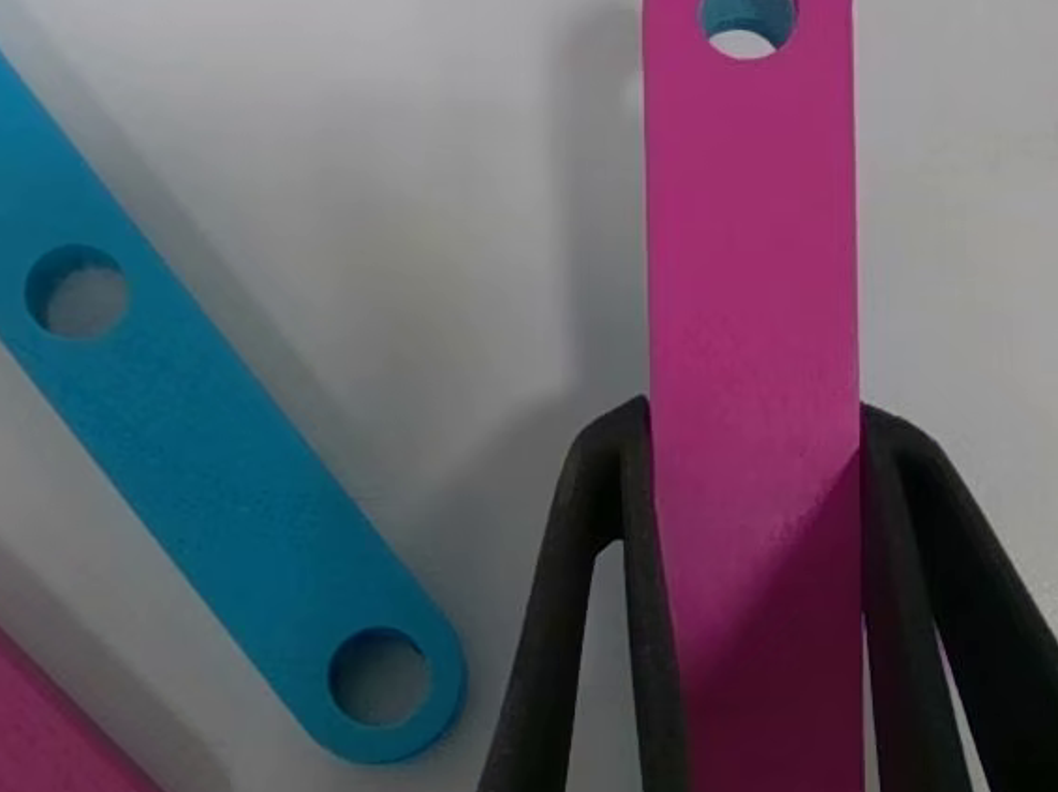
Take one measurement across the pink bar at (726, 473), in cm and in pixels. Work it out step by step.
Real span ~ 1.9 cm
Edges: (654, 475), (858, 471)
Apparent span = sqrt((858 - 654)**2 + (475 - 471)**2) = 204 px
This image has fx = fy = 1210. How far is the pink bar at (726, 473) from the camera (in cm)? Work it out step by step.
Depth = focal length * real span / apparent span = 1210 * 1.9 / 204 = 11.3 cm
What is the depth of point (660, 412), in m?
0.11
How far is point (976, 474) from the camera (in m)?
0.14
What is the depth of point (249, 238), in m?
0.14
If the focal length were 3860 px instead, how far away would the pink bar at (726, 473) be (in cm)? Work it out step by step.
Depth = focal length * real span / apparent span = 3860 * 1.9 / 204 = 36.0 cm
